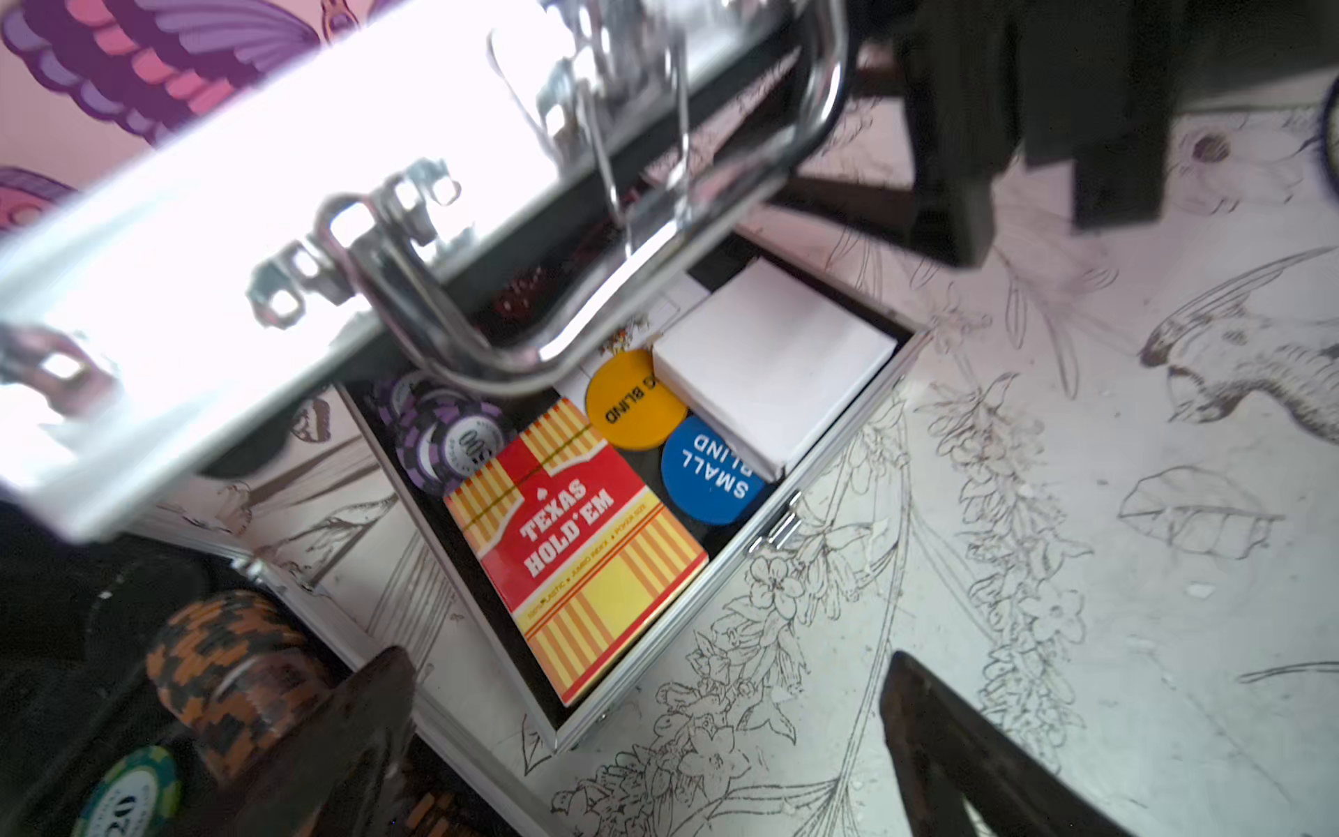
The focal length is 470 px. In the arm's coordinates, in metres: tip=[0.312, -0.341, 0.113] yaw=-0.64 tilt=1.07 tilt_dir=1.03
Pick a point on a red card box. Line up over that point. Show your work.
Red card box: at (581, 542)
Going straight down, the gripper lands at: (694, 708)
Offset right in the picture ≈ -0.034 m
Offset up in the picture ≈ 0.048 m
Picture right, in the arm's axes = (cos(yaw), sin(yaw)) = (cos(-0.64), sin(-0.64)) = (0.802, -0.597)
Picture up, in the arm's axes = (-sin(yaw), cos(yaw)) = (0.597, 0.802)
Move = offset right × picture right + offset up × picture up = -0.034 × (0.802, -0.597) + 0.048 × (0.597, 0.802) = (0.001, 0.059) m
New position = tip + move = (0.312, -0.341) + (0.001, 0.059) = (0.313, -0.282) m
Length of the move = √(0.001² + 0.059²) = 0.059 m
Lined up before the move (within 0.02 m)? 0.059 ≥ 0.02, so no
